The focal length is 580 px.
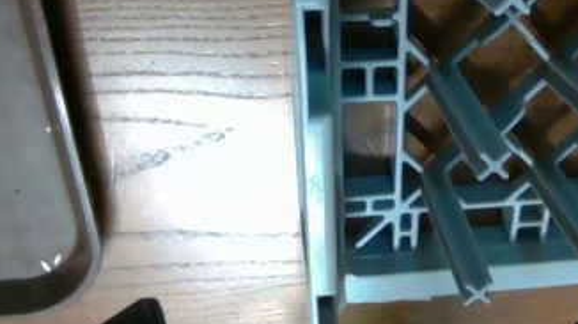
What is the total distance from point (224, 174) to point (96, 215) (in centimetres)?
6.7

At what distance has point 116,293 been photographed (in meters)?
0.323

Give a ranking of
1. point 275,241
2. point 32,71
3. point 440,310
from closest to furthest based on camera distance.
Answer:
point 32,71, point 275,241, point 440,310

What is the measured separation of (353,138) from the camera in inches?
10.63

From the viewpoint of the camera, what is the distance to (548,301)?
1.084 feet

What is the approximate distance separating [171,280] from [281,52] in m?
0.141

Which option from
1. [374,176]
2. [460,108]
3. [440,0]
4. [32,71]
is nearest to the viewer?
[460,108]

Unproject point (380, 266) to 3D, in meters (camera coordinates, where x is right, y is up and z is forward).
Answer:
(0.045, -0.051, 0.281)

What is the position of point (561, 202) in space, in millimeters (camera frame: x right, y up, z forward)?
(121, -18, 244)

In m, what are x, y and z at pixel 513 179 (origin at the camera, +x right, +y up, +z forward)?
(0.112, -0.009, 0.276)

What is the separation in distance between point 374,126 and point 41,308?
0.193 meters

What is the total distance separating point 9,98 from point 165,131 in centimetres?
6.6

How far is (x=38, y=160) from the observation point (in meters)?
0.279

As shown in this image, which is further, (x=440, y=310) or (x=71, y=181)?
(x=440, y=310)

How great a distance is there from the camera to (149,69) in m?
0.258

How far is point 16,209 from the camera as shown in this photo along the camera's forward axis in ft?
0.961

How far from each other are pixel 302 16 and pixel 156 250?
0.197 metres

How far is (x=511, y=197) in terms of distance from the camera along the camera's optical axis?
269 mm

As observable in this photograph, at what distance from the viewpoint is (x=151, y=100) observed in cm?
26.5

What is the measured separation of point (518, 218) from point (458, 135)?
103 mm

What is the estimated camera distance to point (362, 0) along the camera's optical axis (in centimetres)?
23.1

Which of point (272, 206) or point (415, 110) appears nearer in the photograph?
point (415, 110)
